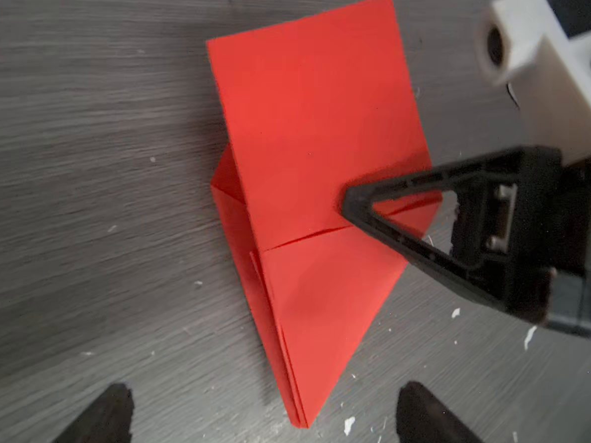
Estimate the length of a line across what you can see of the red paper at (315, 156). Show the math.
Physical size: about 16.0 cm
Endpoints: (284, 24), (360, 339)
Size in pixels = sqrt((360 - 284)^2 + (339 - 24)^2) = 324 px
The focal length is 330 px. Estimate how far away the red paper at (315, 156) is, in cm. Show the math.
Depth = focal length * physical size / size in pixels = 330 * 16.0 / 324 = 16.3 cm
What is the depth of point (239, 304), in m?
0.197
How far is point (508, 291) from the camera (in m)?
0.124
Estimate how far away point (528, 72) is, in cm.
15.1
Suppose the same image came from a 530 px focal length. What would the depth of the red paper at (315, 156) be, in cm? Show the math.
Depth = focal length * physical size / size in pixels = 530 * 16.0 / 324 = 26.2 cm
